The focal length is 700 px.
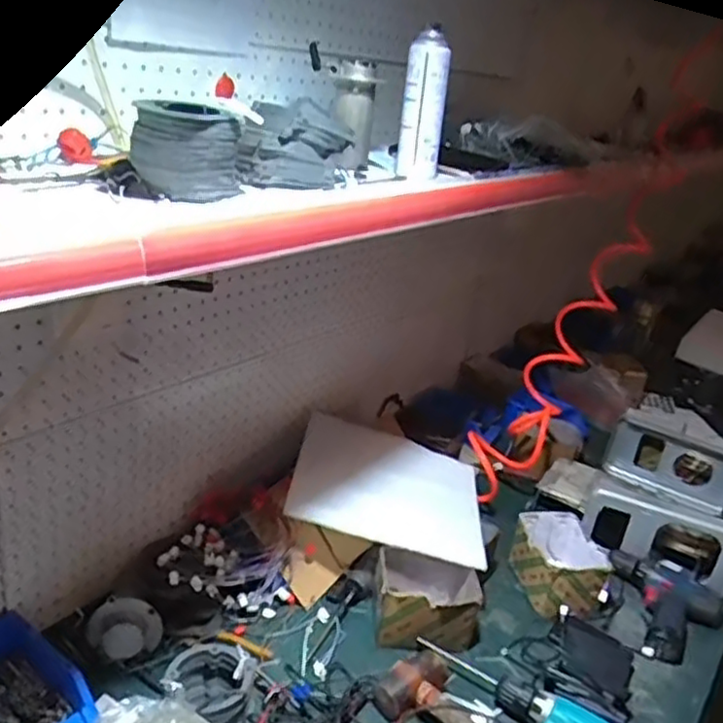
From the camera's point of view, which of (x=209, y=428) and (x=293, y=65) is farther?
(x=209, y=428)

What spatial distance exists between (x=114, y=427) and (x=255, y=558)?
0.965ft

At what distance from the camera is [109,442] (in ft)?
3.02

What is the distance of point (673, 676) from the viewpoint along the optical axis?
103.8 cm

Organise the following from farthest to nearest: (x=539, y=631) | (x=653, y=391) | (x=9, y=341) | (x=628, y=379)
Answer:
(x=653, y=391) → (x=628, y=379) → (x=539, y=631) → (x=9, y=341)

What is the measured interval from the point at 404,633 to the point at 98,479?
479mm

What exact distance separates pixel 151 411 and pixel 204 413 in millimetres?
102

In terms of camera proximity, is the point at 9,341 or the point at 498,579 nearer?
the point at 9,341

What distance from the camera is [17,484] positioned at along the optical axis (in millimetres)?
840

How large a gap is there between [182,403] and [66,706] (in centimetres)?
40.3

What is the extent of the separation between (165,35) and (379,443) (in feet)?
2.41

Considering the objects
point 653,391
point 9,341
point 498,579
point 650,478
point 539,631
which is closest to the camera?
point 9,341

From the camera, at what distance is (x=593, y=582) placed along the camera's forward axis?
1113mm

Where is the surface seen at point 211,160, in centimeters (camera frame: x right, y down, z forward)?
(-12.8, -17.0, 59.7)

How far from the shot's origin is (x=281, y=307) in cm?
110.9

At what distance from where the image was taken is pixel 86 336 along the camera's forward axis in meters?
0.83

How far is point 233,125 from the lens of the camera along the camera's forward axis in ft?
1.93

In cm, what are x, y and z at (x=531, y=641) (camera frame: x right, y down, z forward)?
(24.7, 40.9, 102.4)

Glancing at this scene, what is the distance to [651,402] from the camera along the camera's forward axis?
1.98 metres

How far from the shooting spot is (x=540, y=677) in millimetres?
1010

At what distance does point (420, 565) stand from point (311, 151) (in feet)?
2.16

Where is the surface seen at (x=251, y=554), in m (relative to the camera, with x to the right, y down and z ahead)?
(-0.165, 0.289, 1.051)

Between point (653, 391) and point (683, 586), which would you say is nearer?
point (683, 586)
